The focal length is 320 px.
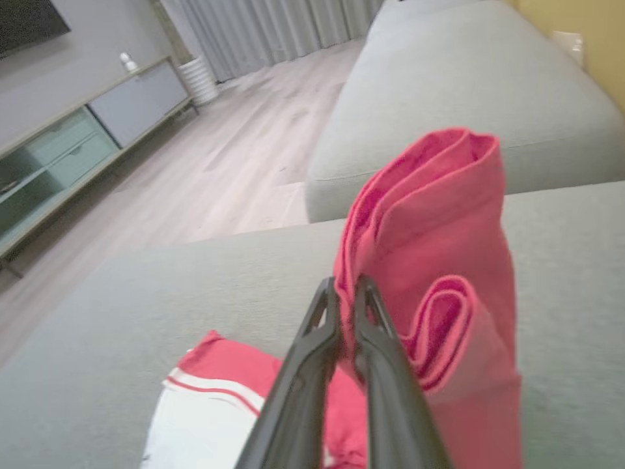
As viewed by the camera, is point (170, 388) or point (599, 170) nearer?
point (170, 388)

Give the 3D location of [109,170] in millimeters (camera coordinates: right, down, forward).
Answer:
(-1591, -500, 2696)

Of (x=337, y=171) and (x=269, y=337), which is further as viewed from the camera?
(x=337, y=171)

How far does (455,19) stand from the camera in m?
1.048

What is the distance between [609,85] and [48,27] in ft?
9.914

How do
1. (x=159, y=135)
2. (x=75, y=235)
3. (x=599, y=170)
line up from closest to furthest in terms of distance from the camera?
(x=599, y=170) < (x=75, y=235) < (x=159, y=135)

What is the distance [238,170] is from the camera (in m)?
1.740

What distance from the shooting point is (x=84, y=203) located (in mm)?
2280

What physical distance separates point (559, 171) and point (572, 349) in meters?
0.380

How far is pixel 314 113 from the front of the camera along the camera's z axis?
199.8cm

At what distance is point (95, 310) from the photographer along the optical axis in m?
0.475

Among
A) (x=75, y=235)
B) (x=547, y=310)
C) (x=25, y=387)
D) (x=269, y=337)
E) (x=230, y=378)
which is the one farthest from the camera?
(x=75, y=235)

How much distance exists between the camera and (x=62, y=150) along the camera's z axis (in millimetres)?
1973

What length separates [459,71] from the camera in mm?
684

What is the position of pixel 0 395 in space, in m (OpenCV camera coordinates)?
(-0.407, 0.209, 0.418)

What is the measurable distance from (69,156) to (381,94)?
6.643 feet

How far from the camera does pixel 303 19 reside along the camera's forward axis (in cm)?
336.6

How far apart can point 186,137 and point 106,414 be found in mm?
2640

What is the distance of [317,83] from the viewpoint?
2.489 meters

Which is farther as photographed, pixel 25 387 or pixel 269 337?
pixel 25 387

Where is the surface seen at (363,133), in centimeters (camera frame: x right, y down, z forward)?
(10.0, -19.7, 63.3)

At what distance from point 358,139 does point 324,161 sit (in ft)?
0.256

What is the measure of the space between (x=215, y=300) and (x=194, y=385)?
0.411ft
